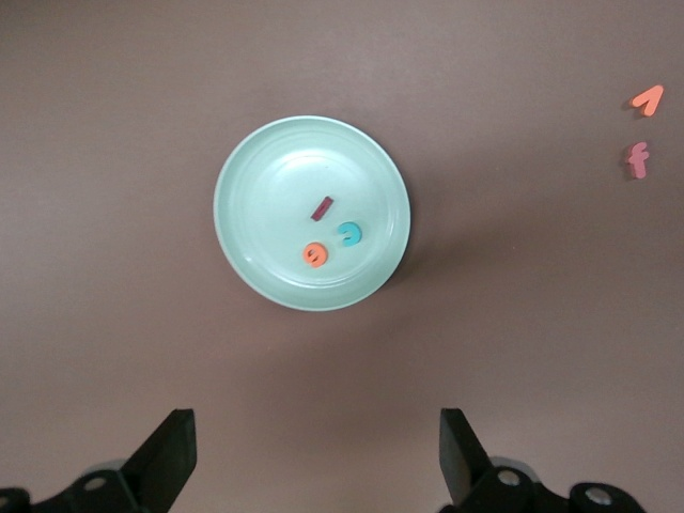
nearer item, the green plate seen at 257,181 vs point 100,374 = The green plate seen at 257,181.
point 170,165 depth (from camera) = 44 centimetres.
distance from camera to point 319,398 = 50 centimetres.
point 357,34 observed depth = 38 centimetres.
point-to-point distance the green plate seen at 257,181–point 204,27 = 15 centimetres.
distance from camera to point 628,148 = 39 centimetres.
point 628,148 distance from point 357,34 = 28 centimetres.
